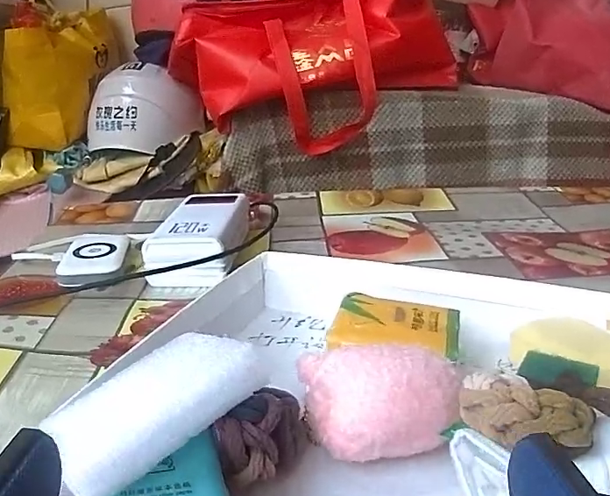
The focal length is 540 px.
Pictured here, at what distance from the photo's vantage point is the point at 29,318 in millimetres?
367

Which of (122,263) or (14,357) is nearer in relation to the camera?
(14,357)

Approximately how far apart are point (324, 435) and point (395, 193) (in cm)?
48.7

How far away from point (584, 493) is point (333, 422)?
0.14 m

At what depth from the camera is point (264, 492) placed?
0.21m

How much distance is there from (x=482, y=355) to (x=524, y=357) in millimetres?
56

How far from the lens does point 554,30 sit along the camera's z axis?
713 millimetres

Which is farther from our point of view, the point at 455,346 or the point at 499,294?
the point at 499,294

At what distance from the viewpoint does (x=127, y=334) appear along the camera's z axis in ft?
1.16

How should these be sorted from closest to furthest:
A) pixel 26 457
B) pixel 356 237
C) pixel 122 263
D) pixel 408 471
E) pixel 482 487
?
pixel 26 457, pixel 482 487, pixel 408 471, pixel 122 263, pixel 356 237

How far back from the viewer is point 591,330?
282mm

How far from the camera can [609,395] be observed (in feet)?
0.62

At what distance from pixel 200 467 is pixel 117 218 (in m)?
0.47

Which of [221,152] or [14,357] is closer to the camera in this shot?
[14,357]

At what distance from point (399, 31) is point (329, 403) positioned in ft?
2.07

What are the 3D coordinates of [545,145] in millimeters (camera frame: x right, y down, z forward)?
(366, -162, 758)

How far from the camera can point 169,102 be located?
852mm

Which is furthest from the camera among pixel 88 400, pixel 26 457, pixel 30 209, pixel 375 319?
pixel 30 209

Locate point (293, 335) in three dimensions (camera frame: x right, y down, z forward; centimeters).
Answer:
(-0.7, 5.5, 34.1)

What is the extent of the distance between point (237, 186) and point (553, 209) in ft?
1.47

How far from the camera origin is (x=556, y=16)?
2.335ft

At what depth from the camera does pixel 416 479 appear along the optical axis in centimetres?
21.6

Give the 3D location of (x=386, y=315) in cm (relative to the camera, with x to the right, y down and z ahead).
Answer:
(4.6, 3.8, 30.1)
